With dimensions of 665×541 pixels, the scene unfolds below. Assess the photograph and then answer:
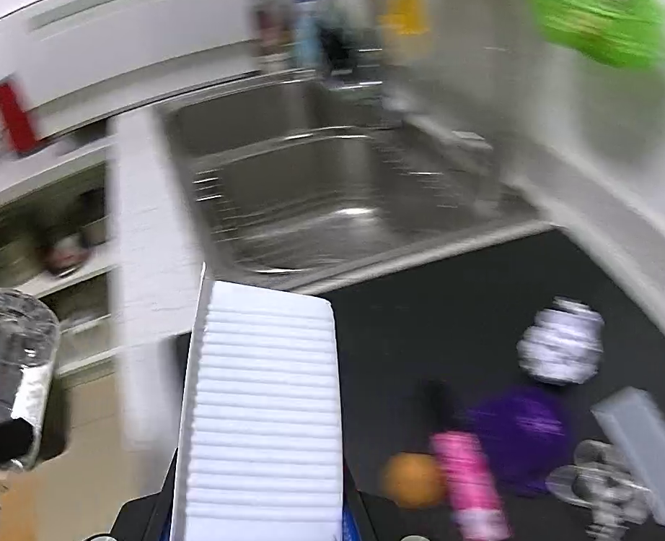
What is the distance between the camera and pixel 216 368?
0.339ft

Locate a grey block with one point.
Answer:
[649,465]

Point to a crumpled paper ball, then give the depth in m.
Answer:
(562,346), 0.292 m

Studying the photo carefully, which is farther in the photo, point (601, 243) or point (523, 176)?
point (523, 176)

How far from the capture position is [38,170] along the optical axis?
904 millimetres

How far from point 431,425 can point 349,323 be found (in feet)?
0.372

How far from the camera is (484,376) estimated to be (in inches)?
12.74

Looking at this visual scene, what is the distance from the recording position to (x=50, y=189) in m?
1.199

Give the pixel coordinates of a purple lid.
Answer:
[519, 433]

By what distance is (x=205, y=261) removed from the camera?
446 millimetres

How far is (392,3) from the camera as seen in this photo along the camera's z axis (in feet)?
1.381

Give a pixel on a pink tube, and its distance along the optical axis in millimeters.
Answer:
(469, 490), 233 millimeters

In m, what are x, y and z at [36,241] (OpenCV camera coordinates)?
(-0.893, -0.127, 1.146)

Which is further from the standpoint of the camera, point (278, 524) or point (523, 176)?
point (523, 176)

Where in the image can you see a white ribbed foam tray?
(263, 422)

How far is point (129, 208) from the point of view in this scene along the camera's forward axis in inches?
21.91

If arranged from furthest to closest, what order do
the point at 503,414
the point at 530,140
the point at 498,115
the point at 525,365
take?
the point at 498,115 > the point at 530,140 > the point at 525,365 > the point at 503,414

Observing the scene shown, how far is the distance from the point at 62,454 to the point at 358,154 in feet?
4.031

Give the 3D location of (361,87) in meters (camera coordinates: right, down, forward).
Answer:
(0.054, -0.292, 0.663)

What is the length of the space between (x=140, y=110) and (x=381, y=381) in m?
0.898

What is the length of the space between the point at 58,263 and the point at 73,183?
0.283 metres

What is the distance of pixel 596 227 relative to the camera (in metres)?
0.475
